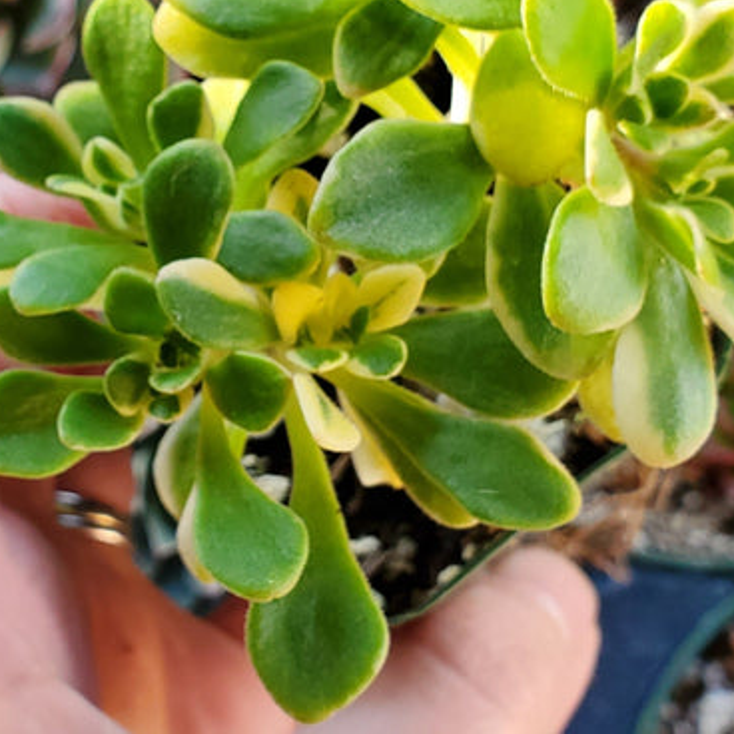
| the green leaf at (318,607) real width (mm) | 16 |
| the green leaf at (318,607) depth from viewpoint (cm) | 22.4 |
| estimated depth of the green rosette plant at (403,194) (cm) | 21.1 |
